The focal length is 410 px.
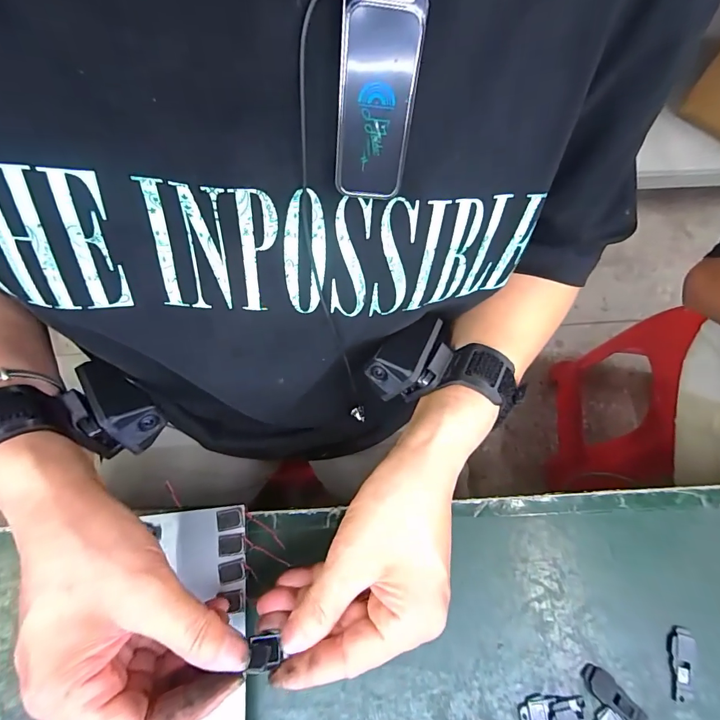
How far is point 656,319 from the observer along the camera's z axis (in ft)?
2.331

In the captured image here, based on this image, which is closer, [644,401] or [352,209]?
[352,209]

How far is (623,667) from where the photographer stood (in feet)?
0.811

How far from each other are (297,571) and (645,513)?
0.801ft

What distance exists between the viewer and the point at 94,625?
0.574 ft

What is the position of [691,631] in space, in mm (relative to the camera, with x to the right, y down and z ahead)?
(215, 176, 253)

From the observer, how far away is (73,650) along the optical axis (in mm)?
169

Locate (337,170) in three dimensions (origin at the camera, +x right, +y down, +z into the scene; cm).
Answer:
(-0.8, -7.4, 16.3)

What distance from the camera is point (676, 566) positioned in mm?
269

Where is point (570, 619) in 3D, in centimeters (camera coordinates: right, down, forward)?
(13.8, 17.0, 25.9)

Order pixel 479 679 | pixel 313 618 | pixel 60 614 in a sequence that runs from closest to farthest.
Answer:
1. pixel 60 614
2. pixel 313 618
3. pixel 479 679

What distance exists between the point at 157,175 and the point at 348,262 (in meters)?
0.084

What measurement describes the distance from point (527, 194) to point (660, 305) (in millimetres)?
1191

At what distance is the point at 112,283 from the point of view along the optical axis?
19.3 cm

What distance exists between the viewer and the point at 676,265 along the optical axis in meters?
1.117

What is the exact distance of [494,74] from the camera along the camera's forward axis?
0.516ft

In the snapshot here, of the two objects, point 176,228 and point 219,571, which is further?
point 219,571

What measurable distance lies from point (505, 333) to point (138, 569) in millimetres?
242

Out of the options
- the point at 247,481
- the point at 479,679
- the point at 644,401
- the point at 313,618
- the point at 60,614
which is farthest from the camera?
the point at 644,401

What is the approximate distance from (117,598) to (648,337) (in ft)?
2.737

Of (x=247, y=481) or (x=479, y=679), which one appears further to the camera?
(x=247, y=481)

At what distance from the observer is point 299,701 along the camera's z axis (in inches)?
9.76

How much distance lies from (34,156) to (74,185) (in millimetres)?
14
